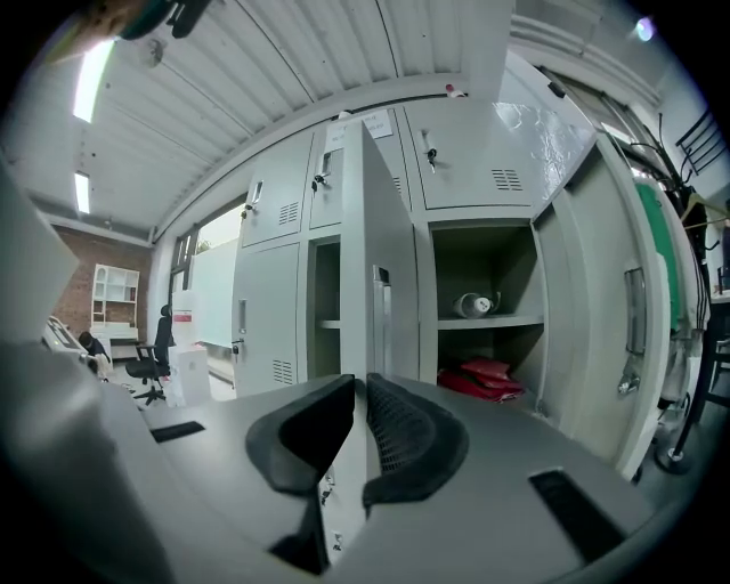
Say how much deeper the spot at column 302, row 269 sits than the spot at column 353, row 356.
Approximately 31.4 cm

Range to the spot at column 257, row 382?
Approximately 44.1 cm

What's the z-distance of the spot at column 237, row 333 from the camera?
Approximately 48.4 cm

